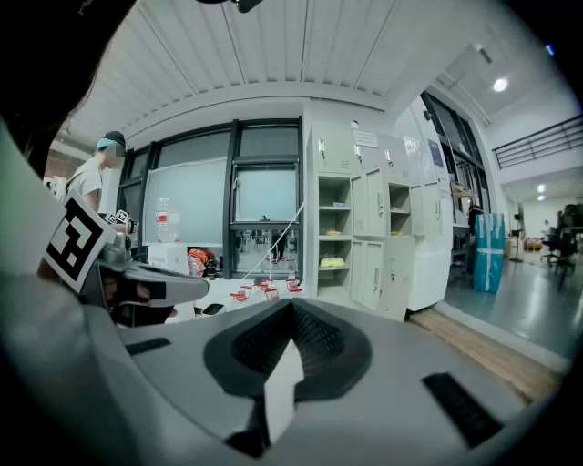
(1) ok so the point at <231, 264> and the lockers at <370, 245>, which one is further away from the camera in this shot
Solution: The point at <231, 264>
